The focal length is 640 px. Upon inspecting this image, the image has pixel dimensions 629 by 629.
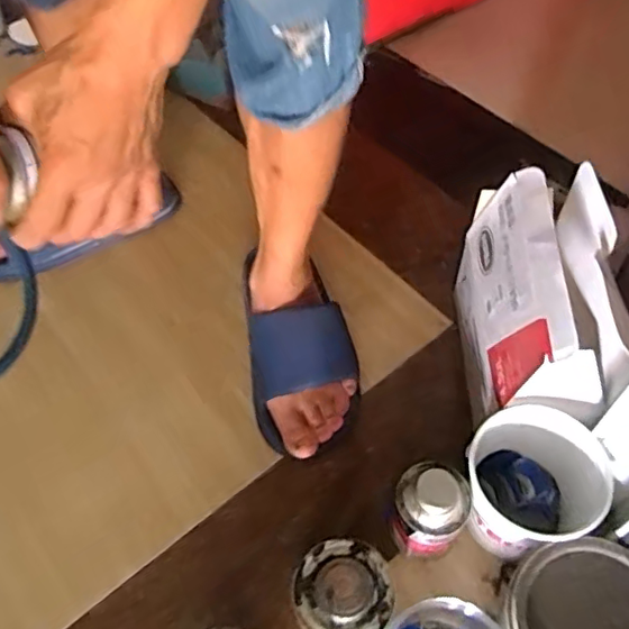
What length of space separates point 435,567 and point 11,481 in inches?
17.95

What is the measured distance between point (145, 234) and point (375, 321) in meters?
0.337

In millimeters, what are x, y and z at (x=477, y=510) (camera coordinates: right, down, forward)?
(145, 174, 566)

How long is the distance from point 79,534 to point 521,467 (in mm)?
457

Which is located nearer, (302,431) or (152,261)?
(302,431)

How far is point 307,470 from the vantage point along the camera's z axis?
0.678m

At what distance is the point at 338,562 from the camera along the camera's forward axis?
514mm

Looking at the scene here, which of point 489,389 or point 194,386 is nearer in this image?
point 489,389

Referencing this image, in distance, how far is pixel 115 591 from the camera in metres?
0.613

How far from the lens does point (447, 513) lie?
54.7 centimetres

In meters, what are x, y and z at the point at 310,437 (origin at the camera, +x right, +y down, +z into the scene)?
(-0.004, 0.129, 0.667)

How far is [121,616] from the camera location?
0.597m

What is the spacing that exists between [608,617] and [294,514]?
294 mm

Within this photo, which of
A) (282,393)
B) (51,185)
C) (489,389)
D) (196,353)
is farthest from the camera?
(196,353)

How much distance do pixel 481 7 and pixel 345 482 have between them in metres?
0.933

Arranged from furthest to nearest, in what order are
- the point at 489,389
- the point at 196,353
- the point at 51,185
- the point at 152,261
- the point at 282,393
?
the point at 152,261 → the point at 196,353 → the point at 282,393 → the point at 489,389 → the point at 51,185

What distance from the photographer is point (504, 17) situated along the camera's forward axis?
1.166 metres

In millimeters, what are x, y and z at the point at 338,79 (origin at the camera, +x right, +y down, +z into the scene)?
(19, -184, 500)

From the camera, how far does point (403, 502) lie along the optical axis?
56.1cm

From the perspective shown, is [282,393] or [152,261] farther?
[152,261]

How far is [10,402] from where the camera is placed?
73.7 cm

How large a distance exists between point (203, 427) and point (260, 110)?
1.210ft

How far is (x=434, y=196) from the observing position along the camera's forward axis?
88.7 centimetres
